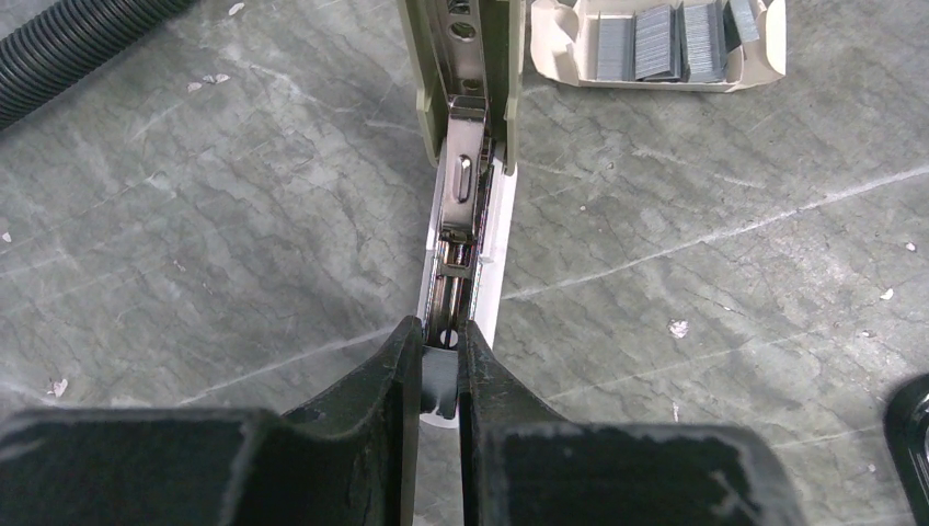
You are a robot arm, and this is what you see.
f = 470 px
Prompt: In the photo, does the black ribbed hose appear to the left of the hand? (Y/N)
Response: Y

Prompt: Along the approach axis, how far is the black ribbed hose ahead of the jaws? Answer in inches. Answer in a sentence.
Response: The remaining forward travel before the fingers are even with the black ribbed hose is 4.5 inches.

